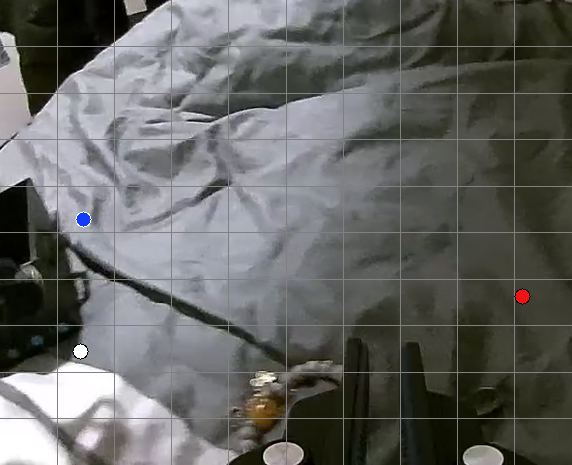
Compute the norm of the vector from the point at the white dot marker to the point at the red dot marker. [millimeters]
261
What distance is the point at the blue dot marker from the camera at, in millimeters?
396
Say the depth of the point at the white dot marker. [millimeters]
298
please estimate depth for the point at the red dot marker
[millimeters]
233
